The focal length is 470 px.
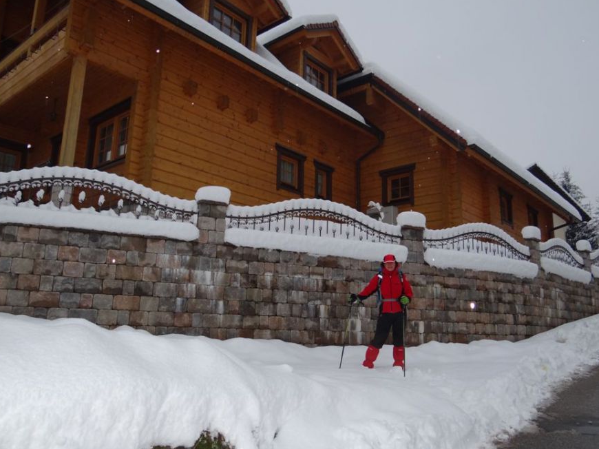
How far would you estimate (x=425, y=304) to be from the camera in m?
9.28

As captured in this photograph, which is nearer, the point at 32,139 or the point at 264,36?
the point at 32,139

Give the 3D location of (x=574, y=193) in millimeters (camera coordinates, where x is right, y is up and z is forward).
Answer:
(21278, 2369, 35768)

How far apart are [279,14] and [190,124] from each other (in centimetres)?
514

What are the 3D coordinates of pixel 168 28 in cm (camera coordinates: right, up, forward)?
(-296, 442, 1063)

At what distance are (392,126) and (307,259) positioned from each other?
8889mm

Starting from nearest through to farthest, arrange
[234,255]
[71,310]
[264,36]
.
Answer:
1. [71,310]
2. [234,255]
3. [264,36]

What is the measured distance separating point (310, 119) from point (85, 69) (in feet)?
22.2

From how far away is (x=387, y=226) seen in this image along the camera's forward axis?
9.36 metres

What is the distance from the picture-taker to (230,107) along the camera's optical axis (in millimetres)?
12166

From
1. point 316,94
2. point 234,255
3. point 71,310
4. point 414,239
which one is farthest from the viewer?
point 316,94

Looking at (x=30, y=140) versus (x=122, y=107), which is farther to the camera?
(x=30, y=140)

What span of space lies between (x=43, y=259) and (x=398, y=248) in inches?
241

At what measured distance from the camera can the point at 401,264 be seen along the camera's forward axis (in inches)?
364

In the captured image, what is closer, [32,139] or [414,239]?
[414,239]

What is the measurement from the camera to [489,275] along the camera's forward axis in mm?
10275

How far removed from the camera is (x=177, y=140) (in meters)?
10.8

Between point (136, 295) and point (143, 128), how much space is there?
497cm

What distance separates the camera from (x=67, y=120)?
9367mm

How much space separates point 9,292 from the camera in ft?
21.0

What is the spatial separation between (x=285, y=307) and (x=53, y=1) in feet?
35.7

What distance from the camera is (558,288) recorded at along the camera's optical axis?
12.0 meters

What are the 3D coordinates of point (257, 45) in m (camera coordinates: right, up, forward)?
(-1.32, 5.70, 14.95)
